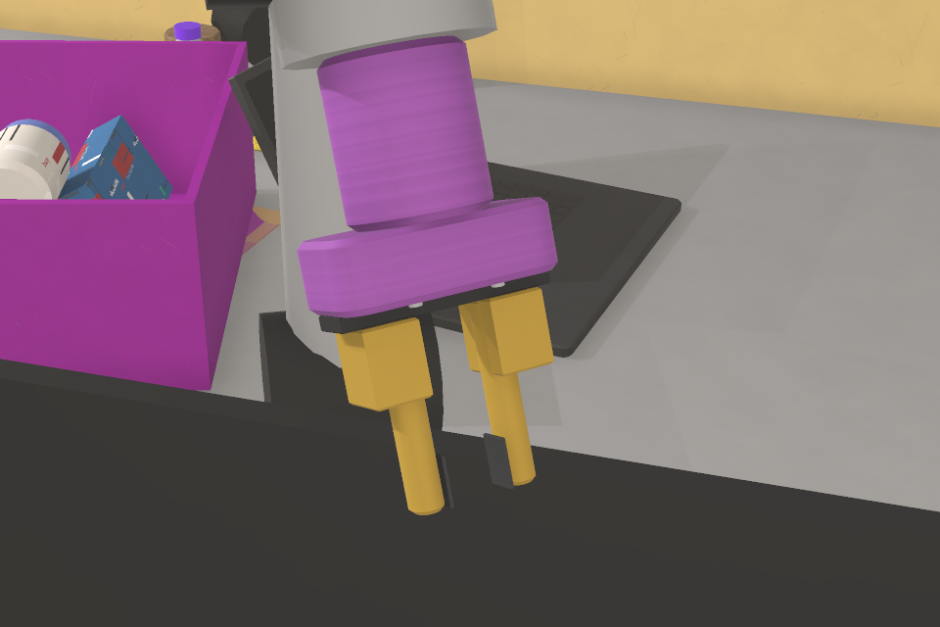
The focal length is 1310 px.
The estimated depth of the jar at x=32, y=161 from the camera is 1.143 m.
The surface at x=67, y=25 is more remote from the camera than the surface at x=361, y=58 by 1.445 m.
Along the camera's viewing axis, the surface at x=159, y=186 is 1.356 m out.
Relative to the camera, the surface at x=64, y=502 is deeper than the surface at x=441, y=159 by 0.362 m.
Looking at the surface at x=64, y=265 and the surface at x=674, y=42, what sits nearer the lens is the surface at x=64, y=265.
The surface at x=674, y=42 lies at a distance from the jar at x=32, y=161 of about 0.874 m.
